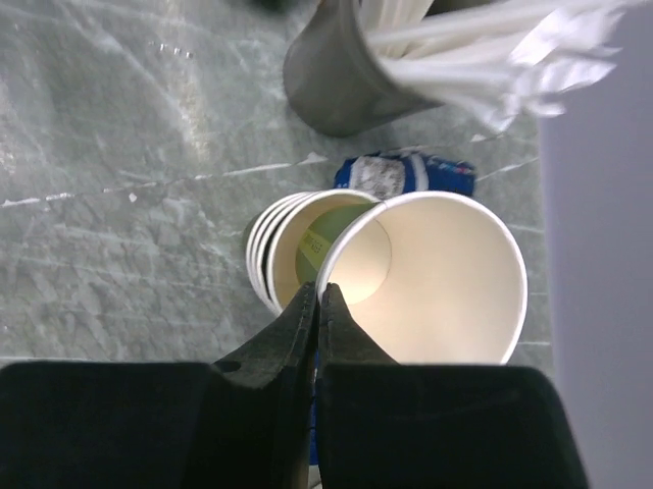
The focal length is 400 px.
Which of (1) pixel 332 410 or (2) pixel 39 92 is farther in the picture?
(2) pixel 39 92

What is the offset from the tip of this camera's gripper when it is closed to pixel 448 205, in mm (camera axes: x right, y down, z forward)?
(49, -33, 6)

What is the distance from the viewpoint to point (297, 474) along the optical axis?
7.8 centimetres

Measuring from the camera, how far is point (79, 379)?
3.4 centimetres

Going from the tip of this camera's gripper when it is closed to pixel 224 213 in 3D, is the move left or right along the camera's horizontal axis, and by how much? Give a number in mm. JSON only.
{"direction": "left", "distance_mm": 92}

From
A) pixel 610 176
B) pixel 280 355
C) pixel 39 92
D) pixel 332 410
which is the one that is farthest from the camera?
pixel 610 176

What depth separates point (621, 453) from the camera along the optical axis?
469 mm

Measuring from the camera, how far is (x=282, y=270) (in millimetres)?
221

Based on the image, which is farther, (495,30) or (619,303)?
(619,303)

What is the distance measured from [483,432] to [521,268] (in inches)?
5.56

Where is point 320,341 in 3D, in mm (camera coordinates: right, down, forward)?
(-3, 23, 92)

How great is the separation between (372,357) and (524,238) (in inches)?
18.46

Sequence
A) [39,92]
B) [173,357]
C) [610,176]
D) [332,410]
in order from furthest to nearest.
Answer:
1. [610,176]
2. [173,357]
3. [39,92]
4. [332,410]

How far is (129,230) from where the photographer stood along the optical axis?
330 mm

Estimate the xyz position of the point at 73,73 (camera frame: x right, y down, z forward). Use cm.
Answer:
(-20.0, -13.0, 30.6)

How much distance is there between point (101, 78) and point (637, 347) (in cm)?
57.5

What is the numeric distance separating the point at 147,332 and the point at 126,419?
349 millimetres

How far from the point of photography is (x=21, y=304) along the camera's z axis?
30.8 centimetres

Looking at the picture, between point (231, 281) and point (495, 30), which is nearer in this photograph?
point (495, 30)

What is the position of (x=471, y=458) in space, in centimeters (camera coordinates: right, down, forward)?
(1.0, 1.6, 2.9)

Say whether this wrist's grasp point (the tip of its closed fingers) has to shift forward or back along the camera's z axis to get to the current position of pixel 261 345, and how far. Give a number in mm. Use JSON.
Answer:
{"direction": "back", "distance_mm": 61}

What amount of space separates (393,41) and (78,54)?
240 millimetres

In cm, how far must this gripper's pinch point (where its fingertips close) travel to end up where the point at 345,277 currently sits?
6.6

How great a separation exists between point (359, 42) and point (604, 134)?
321 millimetres

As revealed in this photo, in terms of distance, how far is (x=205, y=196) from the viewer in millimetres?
350

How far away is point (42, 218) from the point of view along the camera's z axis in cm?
30.7

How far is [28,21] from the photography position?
0.292 metres
